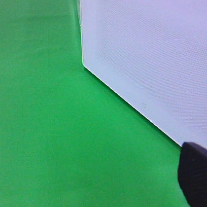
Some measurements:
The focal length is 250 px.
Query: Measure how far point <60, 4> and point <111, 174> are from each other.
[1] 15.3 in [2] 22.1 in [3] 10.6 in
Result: 2
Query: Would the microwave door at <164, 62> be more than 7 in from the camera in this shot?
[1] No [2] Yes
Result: 2
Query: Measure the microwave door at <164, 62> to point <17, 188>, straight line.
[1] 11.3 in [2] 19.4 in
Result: 1
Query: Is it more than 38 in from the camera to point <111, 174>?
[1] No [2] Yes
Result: 1
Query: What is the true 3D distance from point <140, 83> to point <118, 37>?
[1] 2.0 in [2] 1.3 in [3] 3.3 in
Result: 3
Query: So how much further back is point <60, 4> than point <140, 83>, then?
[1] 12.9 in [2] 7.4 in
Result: 1
